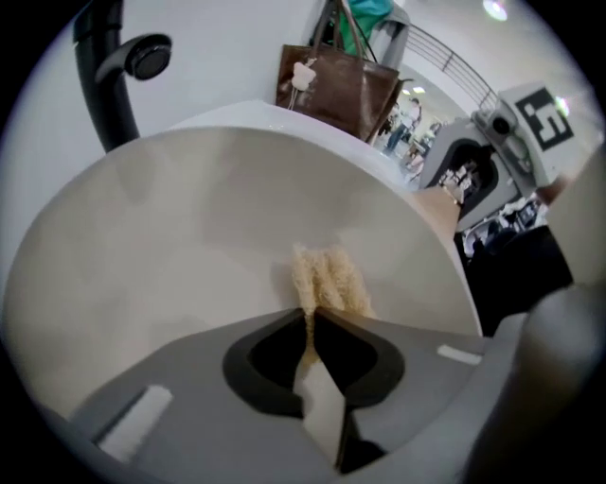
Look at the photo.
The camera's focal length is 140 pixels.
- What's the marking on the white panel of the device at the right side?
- It has a dark square with a white symbol made of blocky lines on it.
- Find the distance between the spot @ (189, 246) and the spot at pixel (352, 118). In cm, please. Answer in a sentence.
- In the real scene, the spot @ (189, 246) and the spot at pixel (352, 118) are separated by 51.4 centimeters, point to point.
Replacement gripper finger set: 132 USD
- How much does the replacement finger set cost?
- 132 USD
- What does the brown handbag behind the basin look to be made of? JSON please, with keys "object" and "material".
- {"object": "brown handbag", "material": "leather or a leather-like material"}
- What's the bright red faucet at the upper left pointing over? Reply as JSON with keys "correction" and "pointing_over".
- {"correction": "the faucet is black, not red", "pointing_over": "the pale basin"}
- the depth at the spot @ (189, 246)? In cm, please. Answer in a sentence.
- The camera sees the spot @ (189, 246) at a depth of 10.6 centimeters.
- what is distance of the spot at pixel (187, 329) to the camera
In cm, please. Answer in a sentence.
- Judging by eye, the spot at pixel (187, 329) is 8.3 centimeters from the camera.
